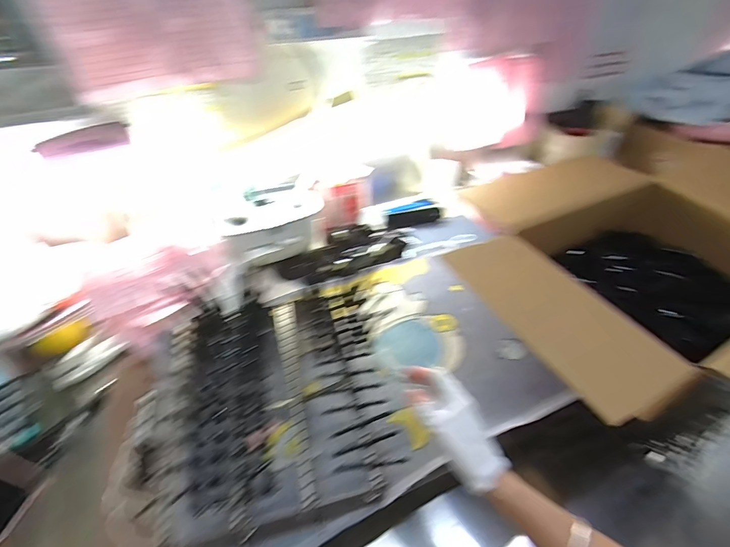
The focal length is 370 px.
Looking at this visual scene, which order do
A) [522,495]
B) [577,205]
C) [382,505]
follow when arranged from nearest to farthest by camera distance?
[522,495] < [382,505] < [577,205]

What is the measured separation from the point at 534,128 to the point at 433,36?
1.251ft

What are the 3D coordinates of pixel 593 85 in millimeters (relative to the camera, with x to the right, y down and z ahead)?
(633, -522, 1020)

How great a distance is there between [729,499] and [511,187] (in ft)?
2.633

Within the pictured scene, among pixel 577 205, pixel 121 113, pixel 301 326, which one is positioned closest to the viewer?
pixel 301 326

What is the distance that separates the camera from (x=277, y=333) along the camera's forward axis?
1.865ft

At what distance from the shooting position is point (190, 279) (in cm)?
65.7

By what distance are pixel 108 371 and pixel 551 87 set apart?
1299 millimetres

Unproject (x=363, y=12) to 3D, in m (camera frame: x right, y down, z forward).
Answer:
(-0.003, -0.489, 0.689)

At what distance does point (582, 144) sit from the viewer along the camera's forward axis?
3.370 ft

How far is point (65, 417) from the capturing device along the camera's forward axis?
1.713 ft

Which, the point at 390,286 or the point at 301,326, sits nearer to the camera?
the point at 301,326

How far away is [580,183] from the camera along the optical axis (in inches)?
36.41

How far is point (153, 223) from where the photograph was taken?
733mm

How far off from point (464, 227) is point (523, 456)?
1.691ft

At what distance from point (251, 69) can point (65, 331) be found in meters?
0.543

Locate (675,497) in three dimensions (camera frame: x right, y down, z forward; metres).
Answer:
(0.536, 0.388, 0.636)

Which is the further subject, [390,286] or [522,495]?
[390,286]

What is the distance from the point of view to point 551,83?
108.7cm

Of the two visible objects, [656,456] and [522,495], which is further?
[656,456]

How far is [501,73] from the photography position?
0.935 metres

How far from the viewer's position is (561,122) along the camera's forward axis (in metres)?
1.155

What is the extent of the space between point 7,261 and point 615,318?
97.6 centimetres
